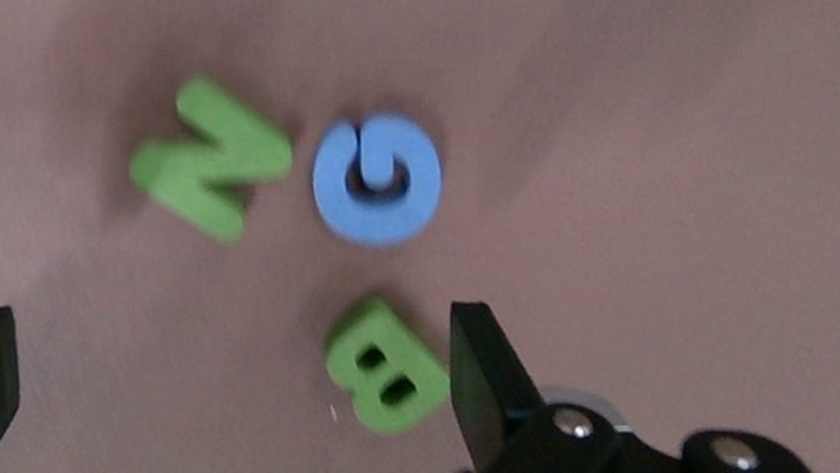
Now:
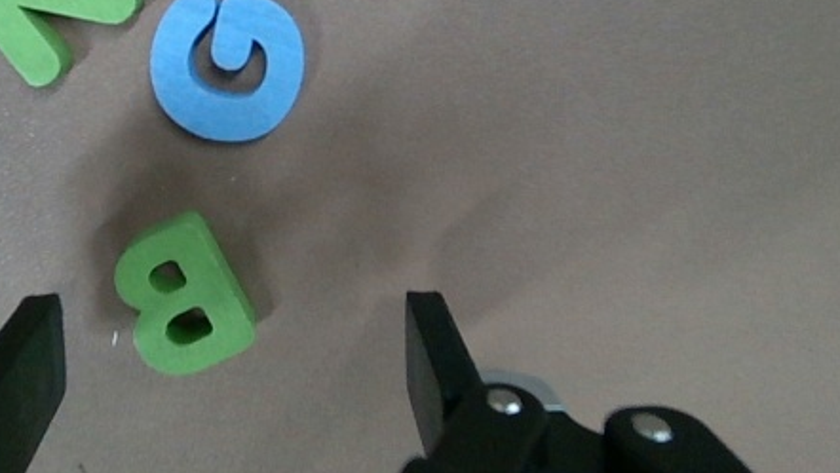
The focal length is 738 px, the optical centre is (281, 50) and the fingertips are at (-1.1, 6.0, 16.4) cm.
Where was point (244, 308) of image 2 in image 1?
[439, 366]
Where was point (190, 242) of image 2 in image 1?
[382, 326]
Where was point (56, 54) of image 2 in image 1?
[236, 212]
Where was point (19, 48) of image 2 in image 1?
[207, 216]
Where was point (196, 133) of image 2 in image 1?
[366, 244]
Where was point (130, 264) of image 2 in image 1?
[338, 357]
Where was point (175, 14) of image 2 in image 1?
[326, 153]
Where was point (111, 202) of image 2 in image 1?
[311, 315]
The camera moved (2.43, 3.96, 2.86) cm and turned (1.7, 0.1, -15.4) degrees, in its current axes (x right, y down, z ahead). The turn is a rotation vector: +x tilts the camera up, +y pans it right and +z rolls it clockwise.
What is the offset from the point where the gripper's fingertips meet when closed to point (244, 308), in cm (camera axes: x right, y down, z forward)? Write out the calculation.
In image 1: (439, 366)
Lens distortion: small
With the camera's turn undone = (439, 366) rotated by (-1.7, -0.1, 15.4) degrees = (346, 423)
Parallax in y = 423 - 308 = 115 px
Pixels from centre = 423 - 50 = 373 px
Depth = (focal length * move down - pixels from centre * move ahead) / parallax = (738 * 3.96 - 373 * 2.86) / 115 = (2922.48 - 1066.78) / 115 = 1855.7 / 115 = 16.1 cm
Right of the camera = (x - centre x) * depth / focal length = (244 - 281) * 16.1 / 738 = -0.8 cm
Down from the camera = (y - centre y) * depth / focal length = (308 - 50) * 16.1 / 738 = 5.6 cm
Offset = (right, down, depth) - fingertips = (-0.8, 5.6, 16.1) - (-1.1, 6.0, 16.4) = (0.3, -0.4, -0.3) cm
Would closing now pinch that exact spot? yes
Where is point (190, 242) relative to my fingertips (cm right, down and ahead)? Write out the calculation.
In image 1: (382, 326)
Lens distortion: small
With the camera's turn undone = (382, 326) rotated by (-1.7, -0.1, 15.4) degrees = (301, 368)
Parallax in y = 368 - 242 = 126 px
Pixels from centre = 368 - 50 = 318 px
Depth = (focal length * move down - pixels from centre * move ahead) / parallax = (738 * 3.96 - 318 * 2.86) / 126 = (2922.48 - 909.48) / 126 = 2013 / 126 = 16.0 cm
Right of the camera = (x - centre x) * depth / focal length = (190 - 281) * 16.0 / 738 = -2.0 cm
Down from the camera = (y - centre y) * depth / focal length = (242 - 50) * 16.0 / 738 = 4.2 cm
Offset = (right, down, depth) - fingertips = (-2.0, 4.2, 16.0) - (-1.1, 6.0, 16.4) = (-0.9, -1.8, -0.4) cm
Would closing now pinch that exact spot? no
